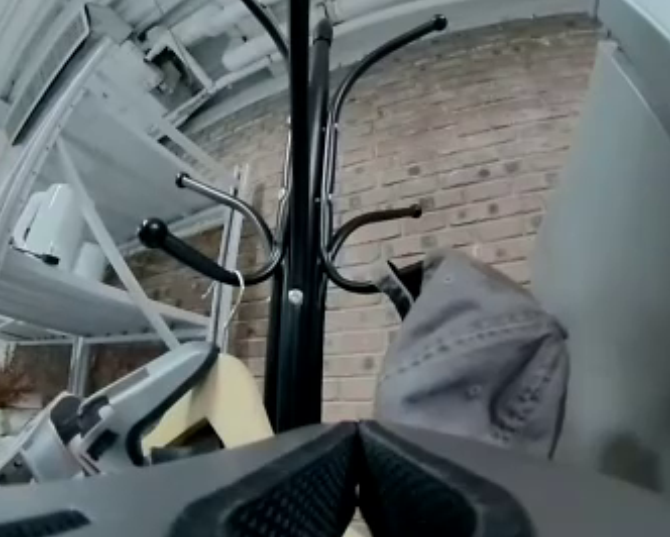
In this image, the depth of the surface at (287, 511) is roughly 7 cm.
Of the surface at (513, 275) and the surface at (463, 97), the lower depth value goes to the surface at (513, 275).
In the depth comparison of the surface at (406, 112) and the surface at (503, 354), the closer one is the surface at (503, 354).
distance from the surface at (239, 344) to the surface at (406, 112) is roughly 94 cm
